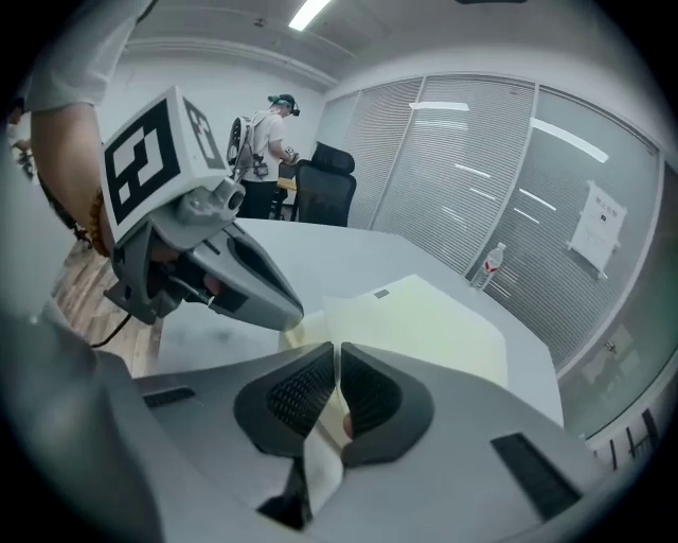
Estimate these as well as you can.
Prompt: How far is point (352, 286) from where the picture was taken? Use m.
Response: 0.335 m

Prompt: I'm wondering how far the office chair seen at (324, 186) is from point (263, 316). Use m.
Response: 1.039 m

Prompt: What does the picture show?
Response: A fisheye view of an office where hand-held grippers work with pale yellow sheet-like material on a table, while a person in a headset stands in the background.

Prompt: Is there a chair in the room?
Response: Yes, there is.

Prompt: Need the farther of point (263, 316) and the office chair seen at (324, 186) from the camera.
Response: the office chair seen at (324, 186)

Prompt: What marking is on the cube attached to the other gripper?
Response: Black and white square marker patterns

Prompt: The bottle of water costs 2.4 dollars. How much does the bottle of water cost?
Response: 2.4 dollars

